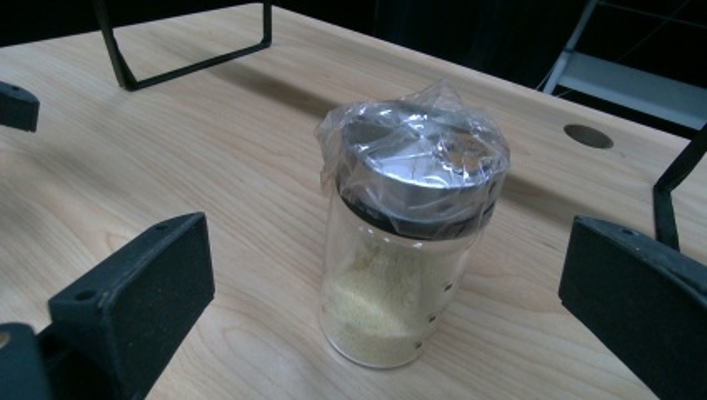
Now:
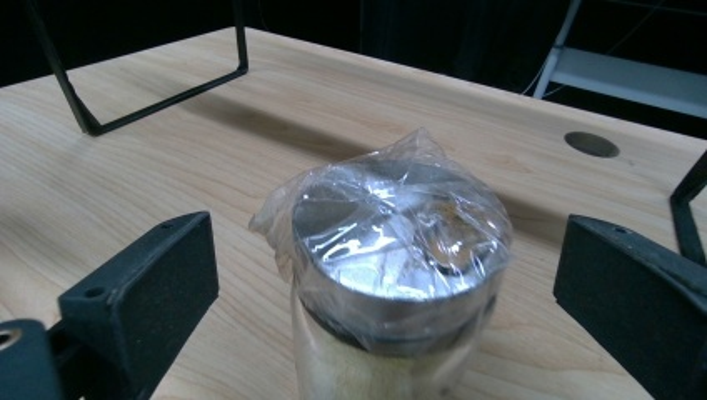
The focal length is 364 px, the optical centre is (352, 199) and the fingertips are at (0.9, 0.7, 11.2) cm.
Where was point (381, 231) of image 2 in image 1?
[411, 147]
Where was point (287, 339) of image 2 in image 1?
[307, 269]
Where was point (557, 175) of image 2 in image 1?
[554, 160]
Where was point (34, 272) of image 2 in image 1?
[86, 199]
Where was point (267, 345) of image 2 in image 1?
[290, 272]
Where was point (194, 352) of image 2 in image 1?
[227, 271]
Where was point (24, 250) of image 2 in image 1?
[75, 181]
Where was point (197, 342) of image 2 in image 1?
[230, 265]
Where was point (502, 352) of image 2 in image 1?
[491, 294]
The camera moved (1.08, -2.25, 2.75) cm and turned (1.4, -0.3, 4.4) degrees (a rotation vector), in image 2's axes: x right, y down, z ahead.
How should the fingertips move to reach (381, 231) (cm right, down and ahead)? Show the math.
Match in image 1: (411, 147)
Lens distortion: small
With the camera's turn undone = (411, 147) rotated by (-1.4, 0.3, -4.4) degrees = (409, 152)
Shift in y = 152 - 231 = -79 px
Pixels from centre = 152 - 199 = -47 px
Depth = (focal length · move down - pixels from centre · move ahead) / shift = (364 · (-2.25) - (-47) · 2.75) / (-79) = (-819 - (-129.25)) / (-79) = -689.75 / (-79) = 8.7 cm
Right of the camera = (x - centre x) · depth / focal length = (381 - 352) · 8.7 / 364 = 0.7 cm
Down from the camera = (y - centre y) · depth / focal length = (231 - 199) · 8.7 / 364 = 0.8 cm
Offset = (right, down, depth) - fingertips = (0.7, 0.8, 8.7) - (0.9, 0.7, 11.2) = (-0.2, 0.1, -2.5) cm
Would the fingertips close on that exact spot? yes
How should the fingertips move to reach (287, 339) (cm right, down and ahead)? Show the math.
Match in image 1: (307, 269)
Lens distortion: small
With the camera's turn undone = (307, 269) rotated by (-1.4, 0.3, -4.4) degrees = (315, 281)
Shift in y = 281 - 339 = -58 px
Pixels from centre = 281 - 199 = 82 px
Depth = (focal length · move down - pixels from centre · move ahead) / shift = (364 · (-2.25) - 82 · 2.75) / (-58) = (-819 - 225.5) / (-58) = -1044.5 / (-58) = 18.0 cm
Right of the camera = (x - centre x) · depth / focal length = (287 - 352) · 18.0 / 364 = -3.2 cm
Down from the camera = (y - centre y) · depth / focal length = (339 - 199) · 18.0 / 364 = 6.9 cm
Offset = (right, down, depth) - fingertips = (-3.2, 6.9, 18.0) - (0.9, 0.7, 11.2) = (-4.1, 6.2, 6.8) cm
Would the fingertips close on that exact spot? no
